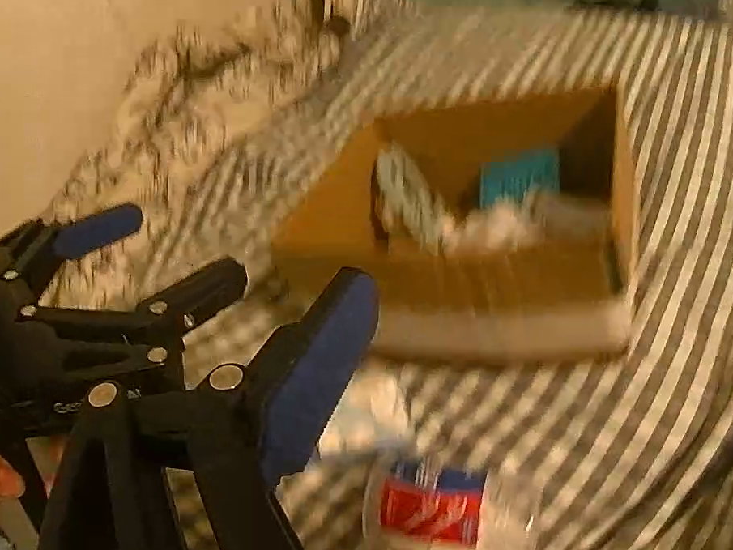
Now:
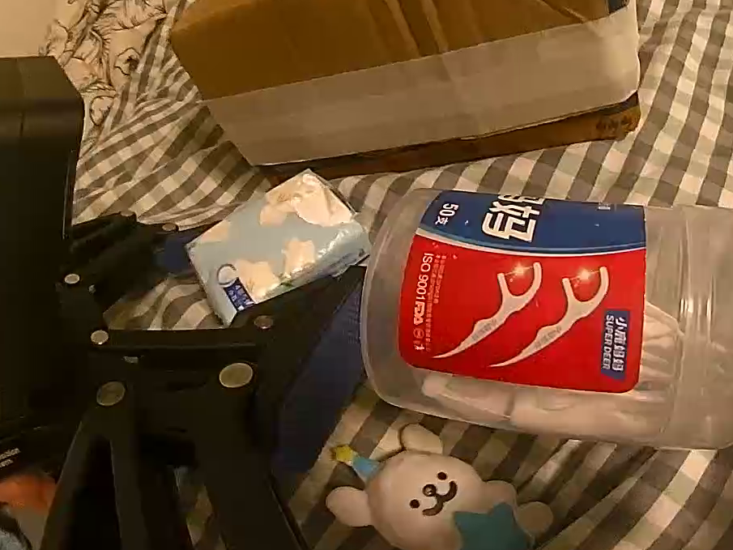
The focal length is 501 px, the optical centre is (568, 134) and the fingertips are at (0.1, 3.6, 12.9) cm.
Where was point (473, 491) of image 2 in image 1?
out of view
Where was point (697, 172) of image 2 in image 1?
[666, 392]
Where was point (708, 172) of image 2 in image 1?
[674, 392]
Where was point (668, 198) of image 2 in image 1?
[642, 411]
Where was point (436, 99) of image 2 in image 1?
[483, 331]
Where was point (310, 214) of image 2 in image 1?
[379, 411]
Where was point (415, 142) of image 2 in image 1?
[463, 353]
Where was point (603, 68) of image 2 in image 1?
[605, 328]
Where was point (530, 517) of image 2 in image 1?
out of view
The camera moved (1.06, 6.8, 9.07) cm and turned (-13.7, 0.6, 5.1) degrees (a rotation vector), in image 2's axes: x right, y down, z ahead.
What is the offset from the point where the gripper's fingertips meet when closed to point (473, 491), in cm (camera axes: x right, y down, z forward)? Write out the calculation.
In image 1: out of view, so can't triangulate
Depth by eye ≈ 13.9 cm
Right of the camera ≈ -3.3 cm
Down from the camera ≈ 12.4 cm
Offset = (right, down, depth) - fingertips = (-3.3, 12.4, 13.9) - (0.1, 3.6, 12.9) = (-3.4, 8.8, 1.0) cm
Between the fingers? no
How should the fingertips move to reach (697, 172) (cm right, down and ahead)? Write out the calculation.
In image 1: (666, 392)
Lens distortion: too large to triangulate
Depth by eye ≈ 22.5 cm
Right of the camera = (x - centre x) × depth / focal length = (697 - 568) × 22.5 / 501 = 5.8 cm
Down from the camera = (y - centre y) × depth / focal length = (172 - 134) × 22.5 / 501 = 1.7 cm
Offset = (right, down, depth) - fingertips = (5.8, 1.7, 22.5) - (0.1, 3.6, 12.9) = (5.7, -1.9, 9.6) cm
Between the fingers? no
